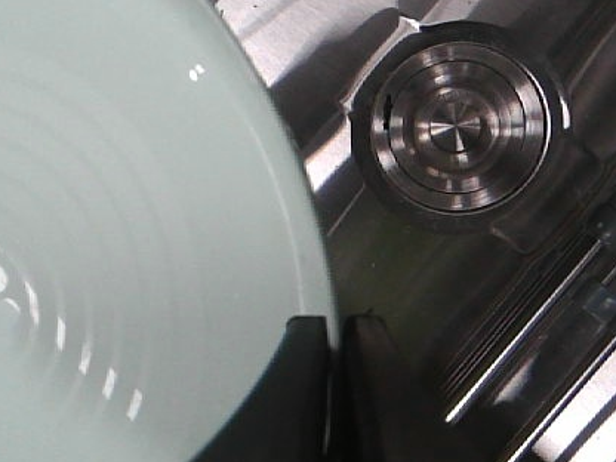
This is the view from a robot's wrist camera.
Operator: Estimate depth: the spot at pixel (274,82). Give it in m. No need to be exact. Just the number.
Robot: 0.45
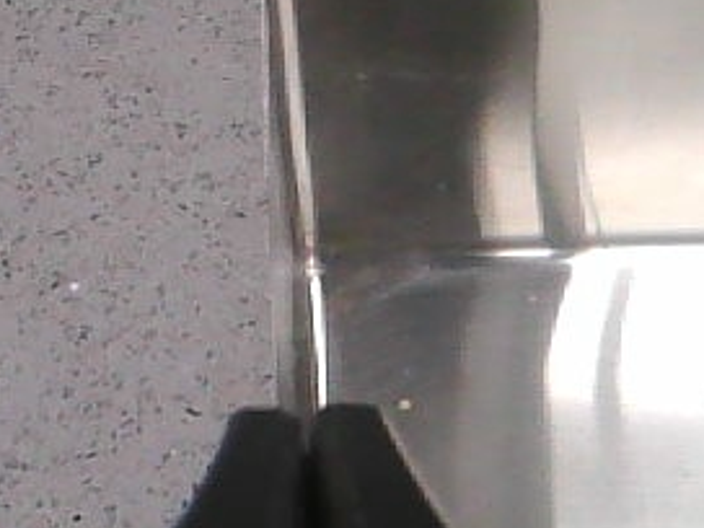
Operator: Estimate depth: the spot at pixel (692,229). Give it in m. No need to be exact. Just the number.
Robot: 0.56
